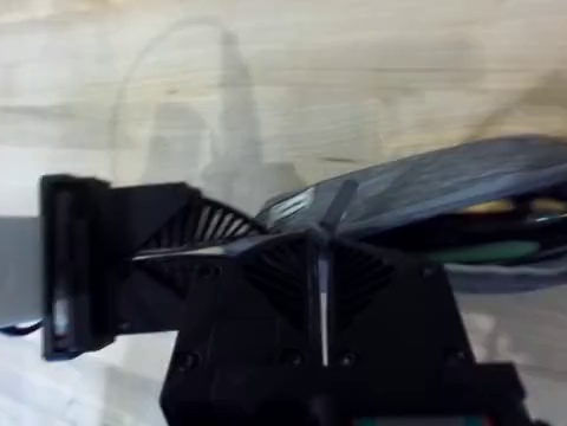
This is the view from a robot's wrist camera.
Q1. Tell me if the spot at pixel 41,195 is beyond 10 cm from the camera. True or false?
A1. true

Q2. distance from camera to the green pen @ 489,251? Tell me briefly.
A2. The depth is 23 cm.

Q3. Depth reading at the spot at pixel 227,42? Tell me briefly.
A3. Looks like 37 cm.

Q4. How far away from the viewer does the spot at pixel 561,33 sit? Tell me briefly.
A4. 25 cm, roughly.

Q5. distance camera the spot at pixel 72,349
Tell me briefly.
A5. Roughly 24 cm from the viewpoint.

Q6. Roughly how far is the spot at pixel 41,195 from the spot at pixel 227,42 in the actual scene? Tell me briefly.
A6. About 20 cm, straight-line.

